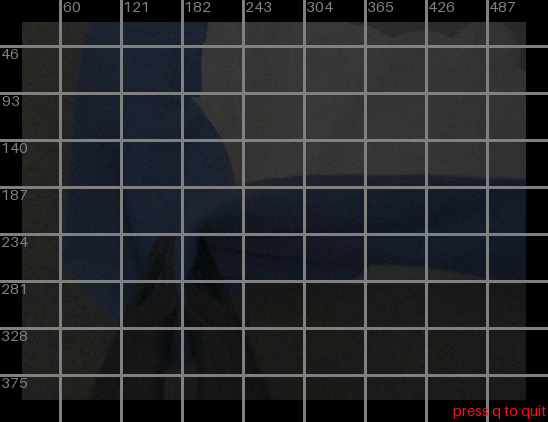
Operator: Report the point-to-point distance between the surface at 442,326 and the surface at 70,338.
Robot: 156 millimetres.
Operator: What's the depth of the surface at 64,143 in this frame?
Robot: 176 millimetres.
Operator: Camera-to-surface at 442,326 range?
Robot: 186 millimetres.
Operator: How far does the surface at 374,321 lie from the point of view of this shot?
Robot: 176 millimetres.
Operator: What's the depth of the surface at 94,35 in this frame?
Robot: 230 millimetres.
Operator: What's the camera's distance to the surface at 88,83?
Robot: 195 millimetres.
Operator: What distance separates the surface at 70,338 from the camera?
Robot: 128 millimetres.
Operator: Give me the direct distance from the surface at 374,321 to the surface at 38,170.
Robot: 166 millimetres.
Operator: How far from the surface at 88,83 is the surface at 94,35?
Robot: 59 millimetres.
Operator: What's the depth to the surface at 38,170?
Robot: 161 millimetres.
